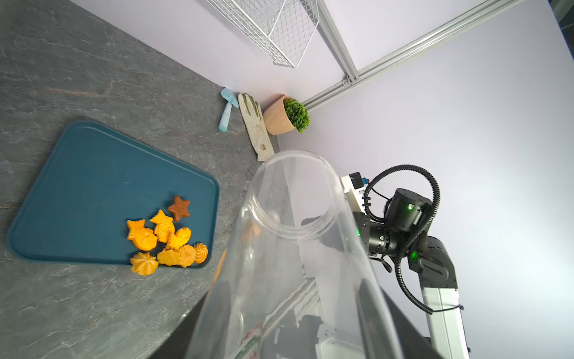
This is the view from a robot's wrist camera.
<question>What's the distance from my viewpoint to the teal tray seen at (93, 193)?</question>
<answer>Approx. 33.6 cm.</answer>
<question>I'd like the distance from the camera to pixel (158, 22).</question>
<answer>Approx. 46.2 cm.</answer>
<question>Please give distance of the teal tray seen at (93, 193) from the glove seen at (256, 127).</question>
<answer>Approx. 52.9 cm.</answer>
